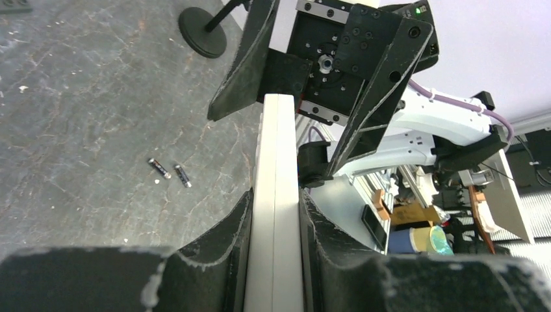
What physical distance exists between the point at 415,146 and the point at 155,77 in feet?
1.58

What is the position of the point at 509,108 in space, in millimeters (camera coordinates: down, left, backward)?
(-120, -576, -694)

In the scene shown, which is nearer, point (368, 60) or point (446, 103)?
point (368, 60)

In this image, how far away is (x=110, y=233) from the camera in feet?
1.24

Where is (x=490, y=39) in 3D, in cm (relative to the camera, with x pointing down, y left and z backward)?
(-26.0, -46.9, -61.5)

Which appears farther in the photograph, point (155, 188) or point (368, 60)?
point (155, 188)

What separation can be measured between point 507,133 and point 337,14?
378 millimetres

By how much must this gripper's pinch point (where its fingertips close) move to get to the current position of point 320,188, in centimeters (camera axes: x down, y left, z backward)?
(7.1, -11.7, -64.2)

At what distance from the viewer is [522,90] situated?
659 millimetres

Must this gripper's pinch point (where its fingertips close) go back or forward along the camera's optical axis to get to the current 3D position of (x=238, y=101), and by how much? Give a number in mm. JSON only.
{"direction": "forward", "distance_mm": 74}

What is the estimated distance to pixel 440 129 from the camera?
1.365 ft

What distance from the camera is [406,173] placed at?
135.9cm

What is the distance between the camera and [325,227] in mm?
90

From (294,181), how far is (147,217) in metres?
0.37

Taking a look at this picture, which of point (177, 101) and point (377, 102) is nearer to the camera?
point (377, 102)

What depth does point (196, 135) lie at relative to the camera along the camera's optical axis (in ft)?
1.74

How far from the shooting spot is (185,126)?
518mm

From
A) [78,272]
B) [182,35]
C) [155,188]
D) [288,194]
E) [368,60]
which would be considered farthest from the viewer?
[182,35]

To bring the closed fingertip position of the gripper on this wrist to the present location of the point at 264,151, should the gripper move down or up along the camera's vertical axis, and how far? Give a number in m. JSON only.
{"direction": "up", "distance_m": 0.022}

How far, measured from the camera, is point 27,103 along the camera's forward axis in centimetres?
34.9

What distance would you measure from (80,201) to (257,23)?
0.33 meters

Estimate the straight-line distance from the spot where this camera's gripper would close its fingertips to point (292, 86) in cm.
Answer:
12.6

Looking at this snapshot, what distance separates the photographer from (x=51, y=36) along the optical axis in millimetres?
390

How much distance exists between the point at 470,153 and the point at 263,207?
1.505 ft

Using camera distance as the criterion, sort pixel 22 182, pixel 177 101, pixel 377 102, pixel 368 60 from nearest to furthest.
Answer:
pixel 377 102 → pixel 368 60 → pixel 22 182 → pixel 177 101

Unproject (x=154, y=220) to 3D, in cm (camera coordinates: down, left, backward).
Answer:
(9.9, 19.2, -42.6)

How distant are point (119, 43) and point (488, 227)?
330.4cm
